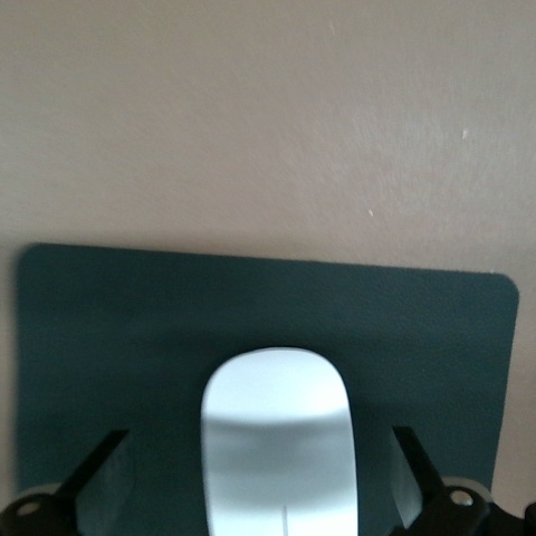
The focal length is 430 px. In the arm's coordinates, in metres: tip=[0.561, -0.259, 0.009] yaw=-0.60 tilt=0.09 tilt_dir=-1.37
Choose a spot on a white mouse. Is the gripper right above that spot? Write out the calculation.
White mouse: pixel (279, 448)
Going straight down, the gripper lands at: (264, 430)
Offset right in the image ≈ 0.006 m
Offset up in the image ≈ -0.007 m
Image right, in the arm's axes = (cos(yaw), sin(yaw)) = (cos(-0.60), sin(-0.60)) = (0.825, -0.565)
Image up, in the arm's axes = (-sin(yaw), cos(yaw)) = (0.565, 0.825)
Move = offset right × image right + offset up × image up = 0.006 × (0.825, -0.565) + (-0.007) × (0.565, 0.825) = (0.001, -0.009) m
Target = tip + move = (0.561, -0.259) + (0.001, -0.009) = (0.562, -0.268) m
Length of the move = √(0.001² + (-0.009)²) = 0.009 m
Lined up (within 0.02 m)? 0.009 < 0.02, so yes
